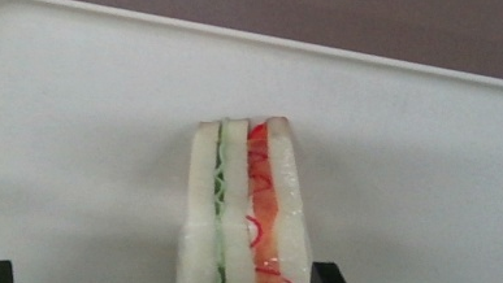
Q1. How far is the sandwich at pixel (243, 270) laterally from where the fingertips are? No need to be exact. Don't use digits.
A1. right by twenty-seven millimetres

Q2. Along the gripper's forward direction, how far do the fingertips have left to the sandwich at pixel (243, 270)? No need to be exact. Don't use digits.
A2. twenty-five millimetres

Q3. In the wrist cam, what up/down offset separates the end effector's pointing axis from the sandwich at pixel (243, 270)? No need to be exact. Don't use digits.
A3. down by fourteen millimetres

